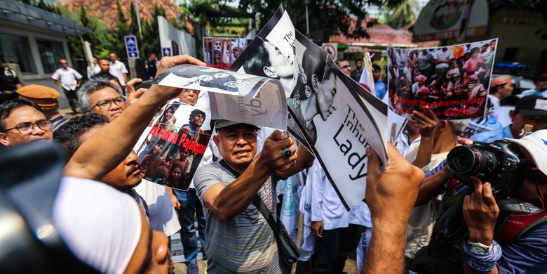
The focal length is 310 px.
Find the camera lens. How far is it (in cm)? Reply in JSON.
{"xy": [470, 161], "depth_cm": 66.5}
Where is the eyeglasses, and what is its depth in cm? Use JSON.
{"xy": [109, 102], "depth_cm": 118.9}
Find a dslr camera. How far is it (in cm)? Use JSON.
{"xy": [488, 165], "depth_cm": 65.7}
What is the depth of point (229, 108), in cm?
69.3
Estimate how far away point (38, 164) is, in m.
0.365
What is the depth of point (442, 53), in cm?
82.9
